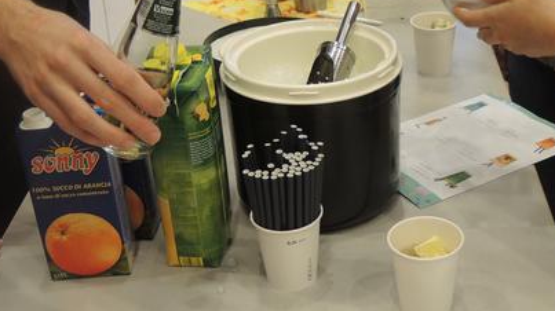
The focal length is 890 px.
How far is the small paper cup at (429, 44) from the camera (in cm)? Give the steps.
Endpoints: (433, 10), (433, 77)
Actual span ≈ 11.3 cm
Span in the image = 77 - 10 = 67 px
Distance = focal length * actual span / span in the image = 890 * 11.3 / 67 = 150.1 cm
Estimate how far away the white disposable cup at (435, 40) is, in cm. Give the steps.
Endpoints: (432, 11), (432, 77)
Actual span ≈ 11.2 cm
Span in the image = 77 - 11 = 66 px
Distance = focal length * actual span / span in the image = 890 * 11.2 / 66 = 151.0 cm
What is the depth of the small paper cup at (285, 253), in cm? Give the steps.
Endpoints: (250, 215), (310, 286)
Actual span ≈ 10.8 cm
Span in the image = sqrt((310 - 250)^2 + (286 - 215)^2) = 93 px
Distance = focal length * actual span / span in the image = 890 * 10.8 / 93 = 103.4 cm
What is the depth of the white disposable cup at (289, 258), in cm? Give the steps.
Endpoints: (249, 214), (312, 285)
Actual span ≈ 10.8 cm
Span in the image = sqrt((312 - 249)^2 + (285 - 214)^2) = 95 px
Distance = focal length * actual span / span in the image = 890 * 10.8 / 95 = 101.2 cm
